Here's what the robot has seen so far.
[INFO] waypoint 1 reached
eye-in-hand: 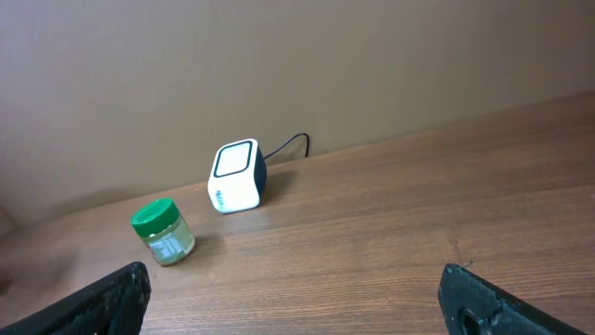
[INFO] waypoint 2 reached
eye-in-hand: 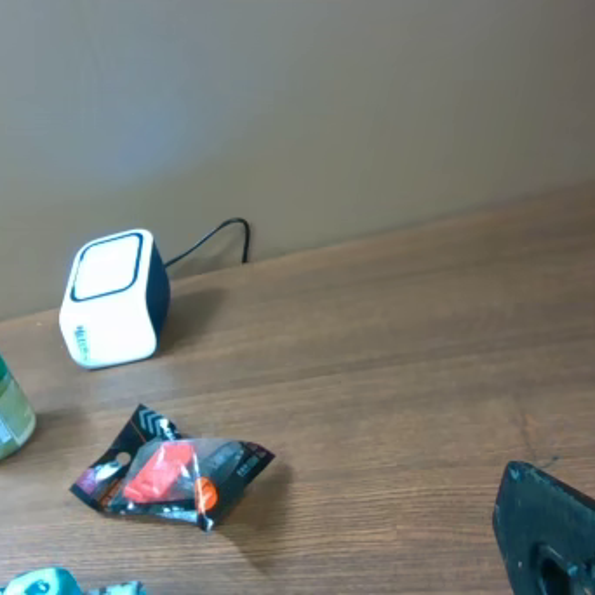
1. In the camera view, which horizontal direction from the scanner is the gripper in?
right
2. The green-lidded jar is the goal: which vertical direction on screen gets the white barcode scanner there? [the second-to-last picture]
down
